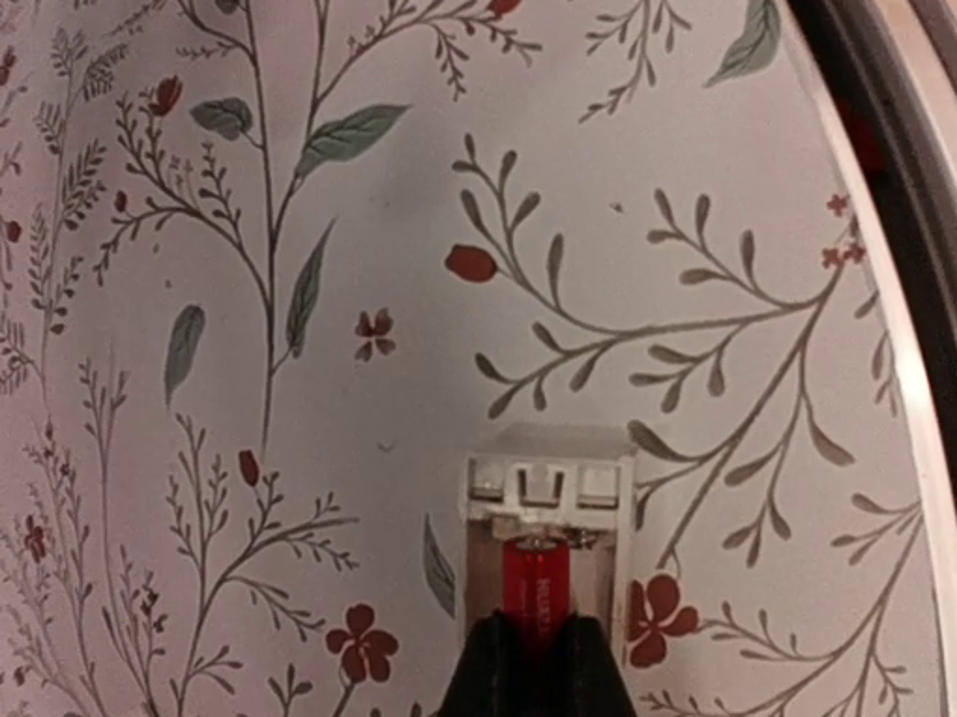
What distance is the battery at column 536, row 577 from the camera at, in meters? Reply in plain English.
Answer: The camera sees the battery at column 536, row 577 at a depth of 0.088 m.
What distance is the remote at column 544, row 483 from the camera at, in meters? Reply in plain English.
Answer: The camera sees the remote at column 544, row 483 at a depth of 0.100 m.
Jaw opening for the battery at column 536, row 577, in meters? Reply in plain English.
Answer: The real-world width of the battery at column 536, row 577 is close to 0.010 m.
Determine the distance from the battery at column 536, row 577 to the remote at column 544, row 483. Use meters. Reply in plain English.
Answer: The vector from the battery at column 536, row 577 to the remote at column 544, row 483 has a length of 0.016 m.
